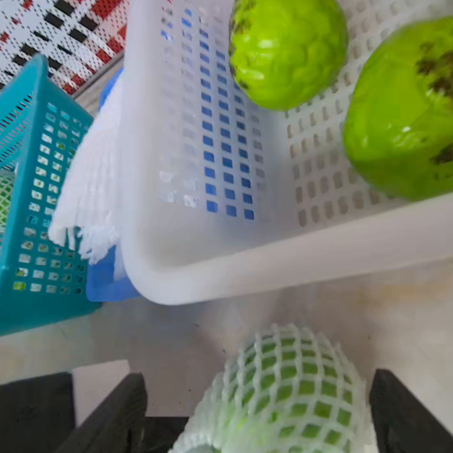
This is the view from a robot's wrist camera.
Input: Next target the fruit @ <433, 129>: what gripper-frame move gets the fingertips there? A rough figure will do.
Output: Right by 64 mm; up by 63 mm; forward by 53 mm.
Input: In the direction the fingers point, how far is the bare green custard apple @ <289, 24> ahead of the jaws? A rough figure will do.
Output: 133 mm.
Input: Work out how far left or right the bare green custard apple @ <289, 24> is from the claw. A rough figure will do.
Output: Right by 18 mm.
